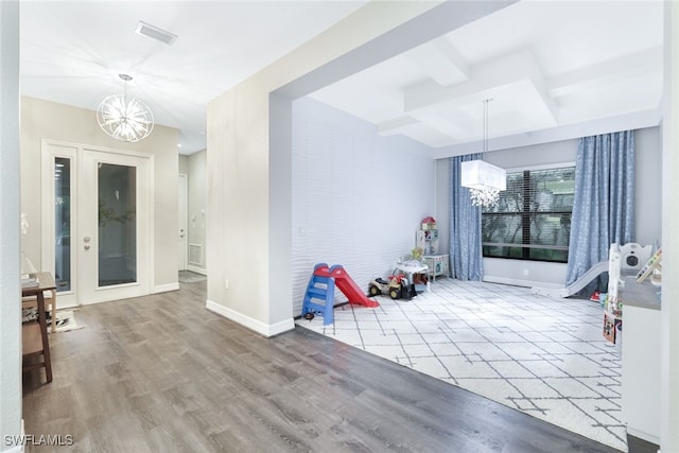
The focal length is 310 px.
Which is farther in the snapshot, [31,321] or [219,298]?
[219,298]

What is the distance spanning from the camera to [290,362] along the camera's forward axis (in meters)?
2.71

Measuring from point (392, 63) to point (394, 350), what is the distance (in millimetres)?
2950

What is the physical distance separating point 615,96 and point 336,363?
4932mm

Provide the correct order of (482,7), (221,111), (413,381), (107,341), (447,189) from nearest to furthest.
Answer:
(482,7), (413,381), (107,341), (221,111), (447,189)

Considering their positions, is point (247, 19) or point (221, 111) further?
point (221, 111)

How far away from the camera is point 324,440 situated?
1.75 m

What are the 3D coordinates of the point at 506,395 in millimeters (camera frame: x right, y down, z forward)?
(1209, 1220, 2211)

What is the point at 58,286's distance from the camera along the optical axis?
14.0 feet

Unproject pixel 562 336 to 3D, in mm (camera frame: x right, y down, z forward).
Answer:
(2439, 1205, 3338)

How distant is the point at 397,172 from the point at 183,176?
5.15m

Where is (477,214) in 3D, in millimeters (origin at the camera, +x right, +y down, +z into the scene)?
(2893, -244, 6387)

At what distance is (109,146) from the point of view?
183 inches

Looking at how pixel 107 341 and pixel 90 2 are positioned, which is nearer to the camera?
pixel 90 2

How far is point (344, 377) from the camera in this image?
2.47m

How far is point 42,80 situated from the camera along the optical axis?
3.50 metres

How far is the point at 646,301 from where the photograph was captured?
1.79 meters

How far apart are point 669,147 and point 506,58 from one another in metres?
2.35

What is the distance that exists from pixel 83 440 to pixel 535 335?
3.96 m

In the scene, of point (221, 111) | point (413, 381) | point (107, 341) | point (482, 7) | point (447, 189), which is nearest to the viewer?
point (482, 7)

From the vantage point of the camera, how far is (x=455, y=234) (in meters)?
6.69

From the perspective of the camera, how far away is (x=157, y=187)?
16.9ft

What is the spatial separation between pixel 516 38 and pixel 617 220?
3.79 meters
